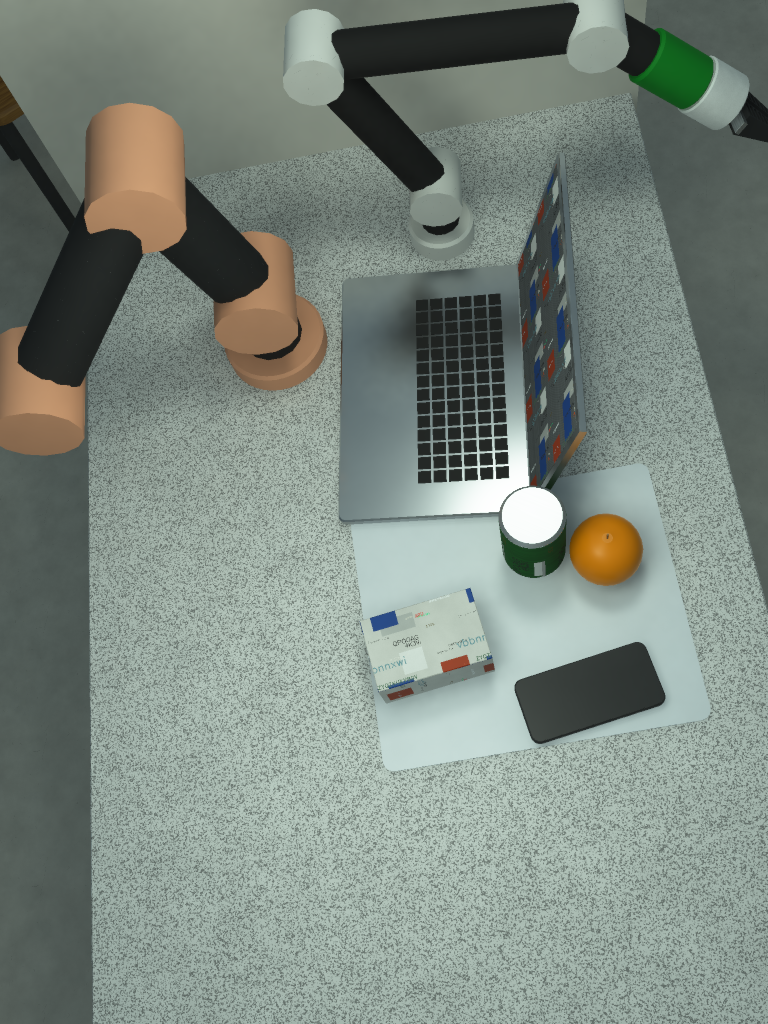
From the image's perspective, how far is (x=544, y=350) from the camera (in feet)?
4.120

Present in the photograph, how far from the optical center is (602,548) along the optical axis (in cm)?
120.0

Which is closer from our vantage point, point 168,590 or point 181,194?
point 181,194

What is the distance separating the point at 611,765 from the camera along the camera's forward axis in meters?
1.186

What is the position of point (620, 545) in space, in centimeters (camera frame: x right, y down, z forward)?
(26.1, 3.7, 119.9)

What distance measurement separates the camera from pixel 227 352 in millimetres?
1420

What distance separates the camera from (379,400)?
1382 millimetres

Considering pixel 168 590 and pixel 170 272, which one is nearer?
pixel 168 590

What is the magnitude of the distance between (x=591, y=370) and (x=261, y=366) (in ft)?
1.382

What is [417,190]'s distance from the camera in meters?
1.356

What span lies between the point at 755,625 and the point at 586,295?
477 mm

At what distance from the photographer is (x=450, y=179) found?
1.357 metres

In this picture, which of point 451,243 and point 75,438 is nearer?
point 75,438

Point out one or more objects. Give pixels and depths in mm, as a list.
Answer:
- can (533, 531): 1182 mm
- phone (589, 692): 1209 mm

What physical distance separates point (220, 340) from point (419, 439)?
0.272m

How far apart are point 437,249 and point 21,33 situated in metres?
0.574

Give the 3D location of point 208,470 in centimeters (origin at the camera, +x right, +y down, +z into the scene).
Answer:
(-22.6, -5.3, 139.6)

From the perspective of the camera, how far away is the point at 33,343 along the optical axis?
3.839 ft
